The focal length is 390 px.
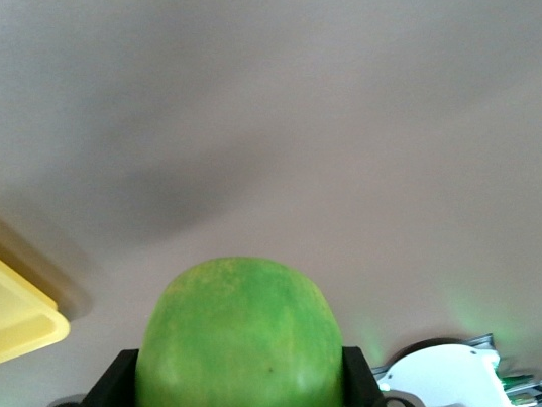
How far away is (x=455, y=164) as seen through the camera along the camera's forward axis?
37.1cm

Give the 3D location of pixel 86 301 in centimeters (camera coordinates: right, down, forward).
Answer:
(-21.7, 11.5, 45.1)

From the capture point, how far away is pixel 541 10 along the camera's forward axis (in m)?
0.29

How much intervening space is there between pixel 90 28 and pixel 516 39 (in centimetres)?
31.7

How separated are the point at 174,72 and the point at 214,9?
0.179ft

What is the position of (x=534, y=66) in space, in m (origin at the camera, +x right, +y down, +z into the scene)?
(0.212, -0.110, 0.318)

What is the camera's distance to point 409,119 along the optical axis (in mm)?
339

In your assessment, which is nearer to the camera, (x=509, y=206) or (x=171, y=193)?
(x=171, y=193)

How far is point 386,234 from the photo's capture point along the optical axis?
420mm

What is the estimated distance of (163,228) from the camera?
1.286 feet

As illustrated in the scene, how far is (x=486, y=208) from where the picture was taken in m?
0.41

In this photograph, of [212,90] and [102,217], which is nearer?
[212,90]

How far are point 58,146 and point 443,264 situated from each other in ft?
1.38

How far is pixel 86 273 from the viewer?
0.42 m

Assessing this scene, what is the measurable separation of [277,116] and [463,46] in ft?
0.50

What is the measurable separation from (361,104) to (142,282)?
30.1 cm

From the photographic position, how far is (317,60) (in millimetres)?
302

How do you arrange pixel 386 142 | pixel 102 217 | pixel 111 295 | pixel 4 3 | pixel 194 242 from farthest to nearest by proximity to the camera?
pixel 111 295
pixel 194 242
pixel 102 217
pixel 386 142
pixel 4 3

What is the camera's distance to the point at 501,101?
1.097 feet

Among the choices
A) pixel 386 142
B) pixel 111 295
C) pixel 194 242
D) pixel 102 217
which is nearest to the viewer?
pixel 386 142

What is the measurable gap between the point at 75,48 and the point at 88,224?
6.68 inches

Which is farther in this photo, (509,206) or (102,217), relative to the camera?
(509,206)

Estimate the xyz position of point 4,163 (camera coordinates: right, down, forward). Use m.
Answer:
(-0.230, -0.035, 0.333)
